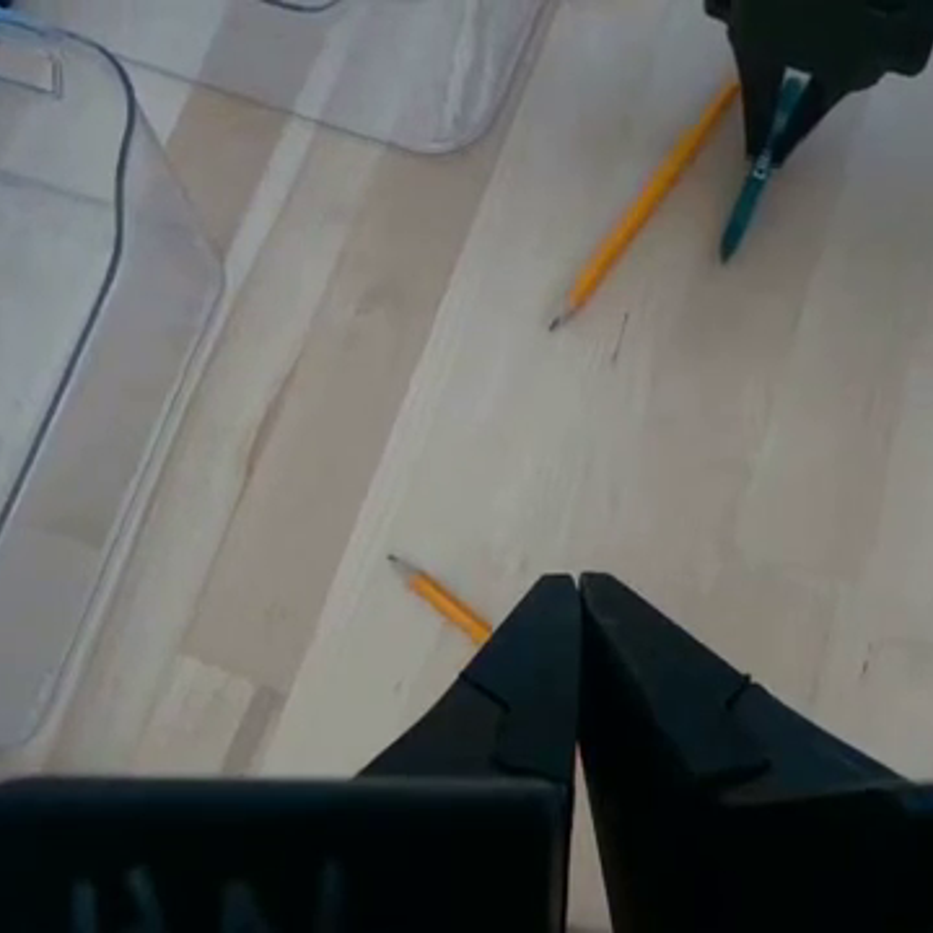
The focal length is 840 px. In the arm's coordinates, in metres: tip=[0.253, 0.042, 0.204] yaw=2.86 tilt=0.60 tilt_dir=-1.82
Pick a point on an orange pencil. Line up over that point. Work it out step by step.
Orange pencil: pixel (685, 151)
Spot straight below the gripper: (542, 666)
Offset right in the image ≈ 0.062 m
Offset up in the image ≈ 0.213 m
Image right, in the arm's axes = (cos(yaw), sin(yaw)) = (cos(2.86), sin(2.86)) = (-0.961, 0.278)
Image up, in the arm's axes = (-sin(yaw), cos(yaw)) = (-0.278, -0.961)
Move = offset right · image right + offset up · image up = 0.062 · (-0.961, 0.278) + 0.213 · (-0.278, -0.961) = (-0.119, -0.187) m
Target = tip + move = (0.253, 0.042) + (-0.119, -0.187) = (0.134, -0.145) m
Distance to move = √((-0.119)² + (-0.187)²) = 0.222 m
Lined up before the move (within 0.02 m)? 0.222 ≥ 0.02, so no
